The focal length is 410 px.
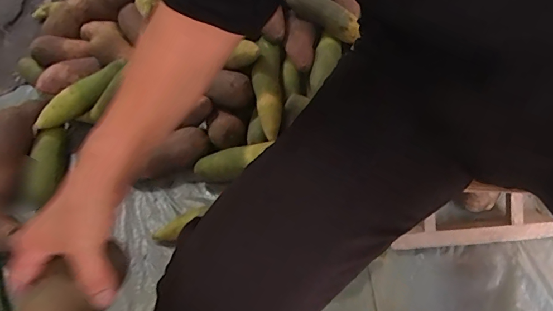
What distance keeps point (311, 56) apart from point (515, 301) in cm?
54.7

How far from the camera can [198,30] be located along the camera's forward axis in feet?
1.30

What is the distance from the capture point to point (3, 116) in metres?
0.89

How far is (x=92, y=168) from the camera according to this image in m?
0.40

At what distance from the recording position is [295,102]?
76.6 cm

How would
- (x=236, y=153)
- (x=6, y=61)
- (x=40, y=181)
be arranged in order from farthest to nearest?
(x=6, y=61) > (x=40, y=181) > (x=236, y=153)

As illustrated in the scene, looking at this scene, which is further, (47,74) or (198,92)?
(47,74)

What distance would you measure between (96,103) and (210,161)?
0.26 metres

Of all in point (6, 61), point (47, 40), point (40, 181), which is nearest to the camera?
point (40, 181)

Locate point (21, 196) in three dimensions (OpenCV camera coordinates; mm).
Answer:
(-450, 70, 864)

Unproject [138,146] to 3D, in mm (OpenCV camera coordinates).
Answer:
(-120, -10, 406)

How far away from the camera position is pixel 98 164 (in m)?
0.40

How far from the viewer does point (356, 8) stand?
32.88 inches

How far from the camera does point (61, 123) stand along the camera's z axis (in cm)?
91.3

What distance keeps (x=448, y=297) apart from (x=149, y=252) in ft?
1.64

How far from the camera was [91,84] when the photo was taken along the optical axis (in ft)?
2.98

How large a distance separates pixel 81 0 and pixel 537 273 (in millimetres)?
1144

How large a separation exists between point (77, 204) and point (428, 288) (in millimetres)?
493

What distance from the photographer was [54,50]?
3.141ft

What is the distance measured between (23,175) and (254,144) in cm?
44.6

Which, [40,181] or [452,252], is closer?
[452,252]

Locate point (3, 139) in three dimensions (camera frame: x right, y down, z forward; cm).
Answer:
(-49.5, -3.6, 88.7)

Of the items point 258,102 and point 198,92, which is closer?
point 198,92
